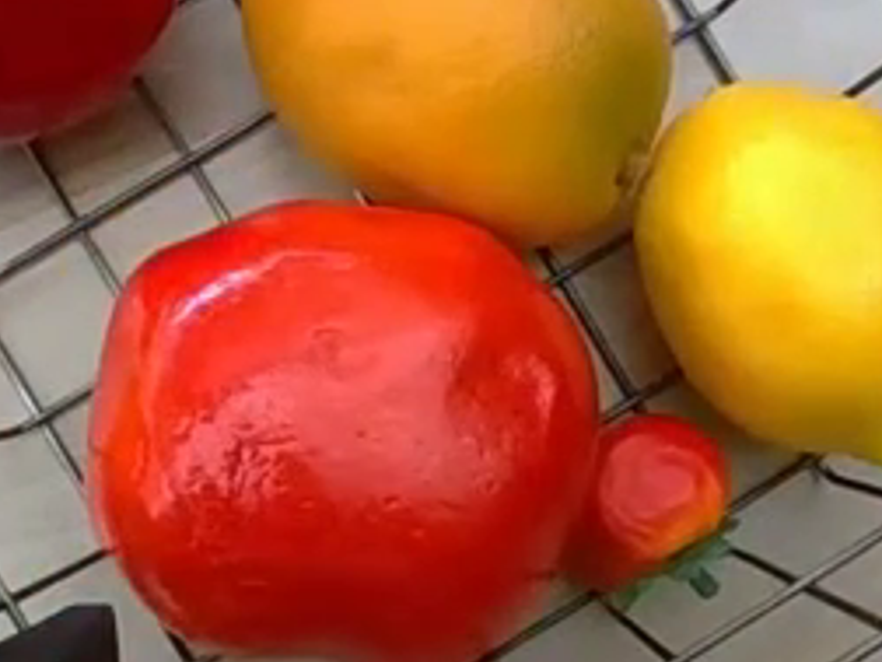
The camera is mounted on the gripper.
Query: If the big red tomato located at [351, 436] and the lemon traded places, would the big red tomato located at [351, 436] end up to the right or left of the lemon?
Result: right
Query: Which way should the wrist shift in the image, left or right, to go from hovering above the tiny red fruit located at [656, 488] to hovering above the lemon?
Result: right
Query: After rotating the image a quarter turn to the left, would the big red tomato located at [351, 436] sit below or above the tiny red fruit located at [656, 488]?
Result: below
